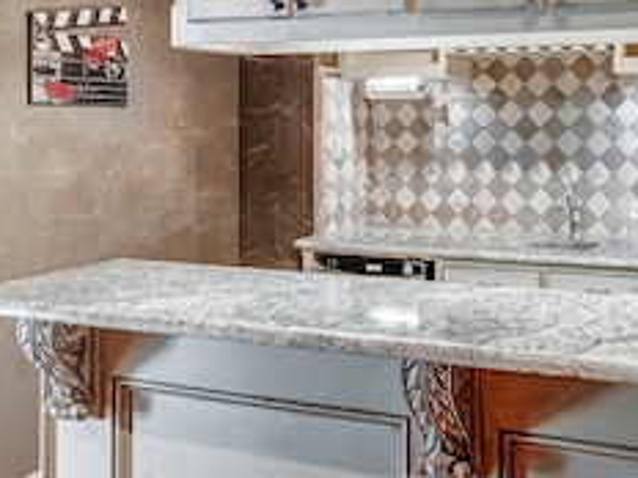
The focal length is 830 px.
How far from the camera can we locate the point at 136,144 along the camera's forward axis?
3685 millimetres

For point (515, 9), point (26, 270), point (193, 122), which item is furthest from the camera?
point (193, 122)

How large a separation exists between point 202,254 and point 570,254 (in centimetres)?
175

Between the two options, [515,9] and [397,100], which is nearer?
[515,9]

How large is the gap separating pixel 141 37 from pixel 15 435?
1.56 metres

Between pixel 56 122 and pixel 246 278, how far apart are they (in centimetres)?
174

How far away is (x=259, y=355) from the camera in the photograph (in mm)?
1772

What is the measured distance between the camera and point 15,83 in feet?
10.5

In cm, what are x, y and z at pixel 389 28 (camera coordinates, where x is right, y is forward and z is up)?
(16, 192, 49)

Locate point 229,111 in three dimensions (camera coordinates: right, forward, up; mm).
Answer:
(-407, 4218, 636)

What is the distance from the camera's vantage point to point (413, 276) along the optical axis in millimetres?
3430

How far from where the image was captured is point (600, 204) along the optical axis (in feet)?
11.7

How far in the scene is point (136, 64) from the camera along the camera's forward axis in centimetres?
363

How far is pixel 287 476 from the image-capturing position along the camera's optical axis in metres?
1.76

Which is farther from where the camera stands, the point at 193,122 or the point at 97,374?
the point at 193,122

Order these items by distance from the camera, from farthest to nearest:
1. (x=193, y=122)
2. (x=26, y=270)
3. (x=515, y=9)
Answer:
(x=193, y=122) > (x=26, y=270) > (x=515, y=9)

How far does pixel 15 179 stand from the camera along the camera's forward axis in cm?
322

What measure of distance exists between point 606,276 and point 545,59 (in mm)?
1121

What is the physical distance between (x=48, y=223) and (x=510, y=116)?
192 cm

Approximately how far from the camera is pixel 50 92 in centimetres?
330

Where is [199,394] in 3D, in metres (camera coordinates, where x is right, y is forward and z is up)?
(-0.22, 1.86, -0.30)

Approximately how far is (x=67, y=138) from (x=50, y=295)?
1.66 meters

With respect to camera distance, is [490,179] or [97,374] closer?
[97,374]
